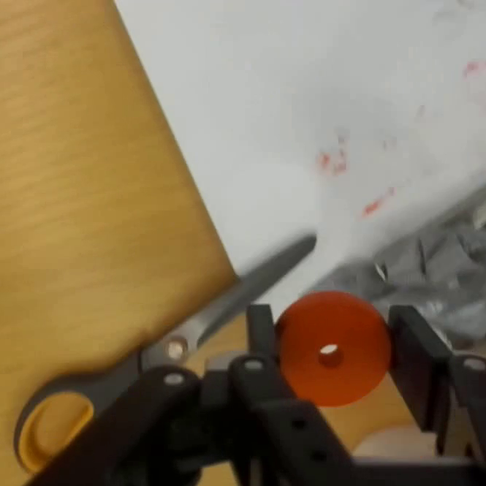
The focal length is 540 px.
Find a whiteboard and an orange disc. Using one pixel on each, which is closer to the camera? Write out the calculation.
Whiteboard: pixel (262, 132), depth ≈ 21.2 cm
Orange disc: pixel (335, 377), depth ≈ 16.7 cm
Depths: 16.7 < 21.2
Closer: orange disc
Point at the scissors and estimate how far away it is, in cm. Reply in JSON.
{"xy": [179, 346], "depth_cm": 25.5}
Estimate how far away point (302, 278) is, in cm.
24.1
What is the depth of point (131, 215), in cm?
23.1
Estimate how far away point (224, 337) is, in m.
0.258
